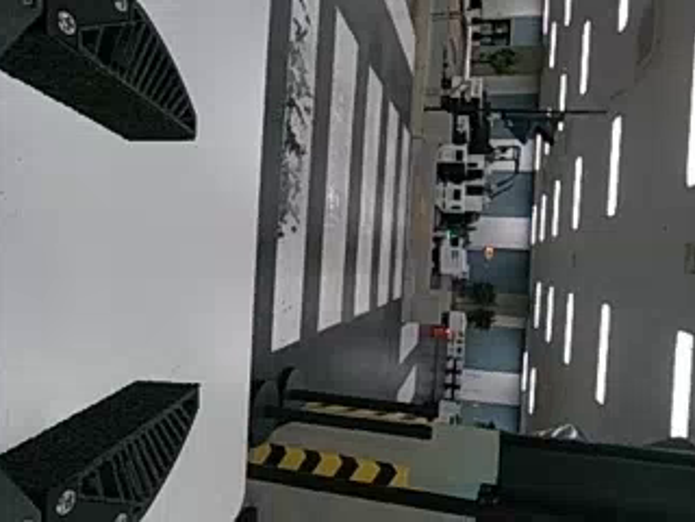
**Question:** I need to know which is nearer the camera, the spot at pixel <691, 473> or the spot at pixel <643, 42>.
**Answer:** The spot at pixel <691, 473>.

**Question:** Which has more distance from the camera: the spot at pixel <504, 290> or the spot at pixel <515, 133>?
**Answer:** The spot at pixel <504, 290>.

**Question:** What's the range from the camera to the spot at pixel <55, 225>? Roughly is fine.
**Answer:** 0.4 m.

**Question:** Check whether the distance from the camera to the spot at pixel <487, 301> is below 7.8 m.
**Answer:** No.

